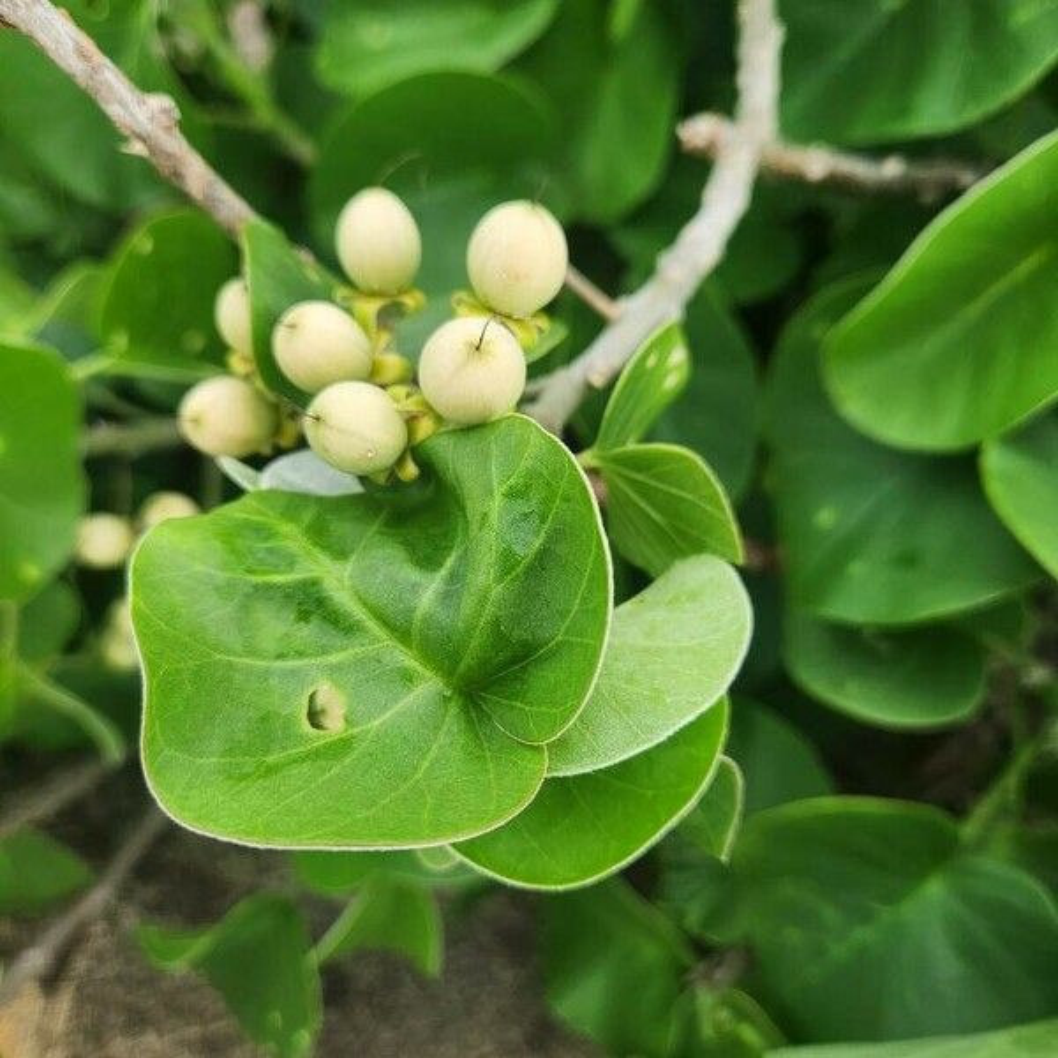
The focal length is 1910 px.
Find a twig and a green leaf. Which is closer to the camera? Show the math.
Twig: pixel (838, 163), depth: about 25.9 cm
Green leaf: pixel (376, 639), depth: about 19.2 cm
Compare the depths: 19.2 < 25.9
Answer: green leaf
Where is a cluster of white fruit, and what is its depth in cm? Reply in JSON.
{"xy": [367, 357], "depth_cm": 20.3}
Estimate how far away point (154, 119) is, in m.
0.20
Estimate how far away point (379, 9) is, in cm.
27.2
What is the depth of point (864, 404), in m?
0.24
